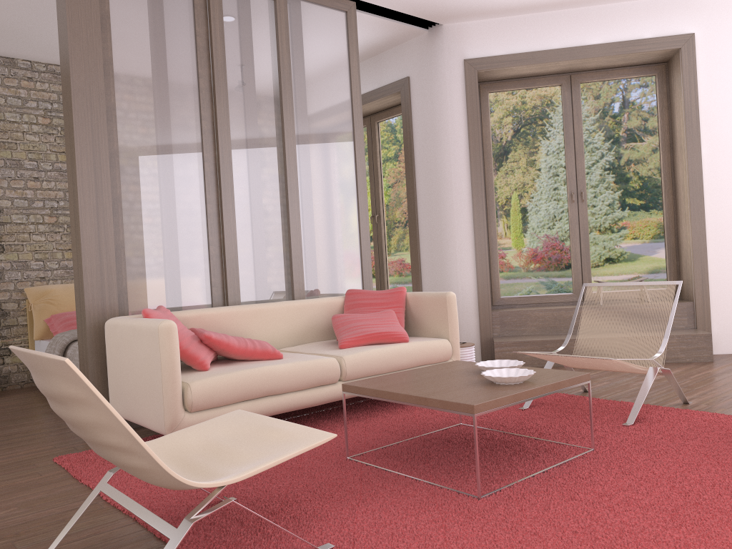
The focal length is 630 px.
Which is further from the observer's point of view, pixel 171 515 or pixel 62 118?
pixel 62 118

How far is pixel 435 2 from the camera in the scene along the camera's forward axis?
218 inches

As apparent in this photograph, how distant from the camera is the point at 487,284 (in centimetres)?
600

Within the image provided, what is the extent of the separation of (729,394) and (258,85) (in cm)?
393

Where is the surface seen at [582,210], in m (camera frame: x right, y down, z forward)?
(2.12, -0.63, 6.20)

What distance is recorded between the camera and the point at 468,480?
272cm

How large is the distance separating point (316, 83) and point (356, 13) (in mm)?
799

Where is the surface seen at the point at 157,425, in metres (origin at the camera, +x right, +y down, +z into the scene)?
(-1.06, 0.77, 3.23)

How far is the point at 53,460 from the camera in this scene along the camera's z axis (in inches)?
137

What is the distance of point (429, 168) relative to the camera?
6283 millimetres

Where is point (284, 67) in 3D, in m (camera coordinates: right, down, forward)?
(-0.63, -1.60, 4.89)

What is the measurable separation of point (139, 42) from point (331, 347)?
243cm

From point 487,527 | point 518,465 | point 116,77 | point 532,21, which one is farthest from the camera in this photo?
point 532,21

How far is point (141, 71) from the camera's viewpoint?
4277mm

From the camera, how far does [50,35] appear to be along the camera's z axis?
18.8 feet

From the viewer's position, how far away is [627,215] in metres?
6.15

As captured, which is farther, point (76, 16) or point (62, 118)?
point (62, 118)

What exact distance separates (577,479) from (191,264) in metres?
2.93

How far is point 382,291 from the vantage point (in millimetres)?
4845

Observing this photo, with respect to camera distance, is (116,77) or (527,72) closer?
(116,77)

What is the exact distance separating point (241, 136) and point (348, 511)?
309cm

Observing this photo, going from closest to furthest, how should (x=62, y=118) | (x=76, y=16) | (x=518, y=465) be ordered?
1. (x=518, y=465)
2. (x=76, y=16)
3. (x=62, y=118)

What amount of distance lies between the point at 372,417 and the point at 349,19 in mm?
3321
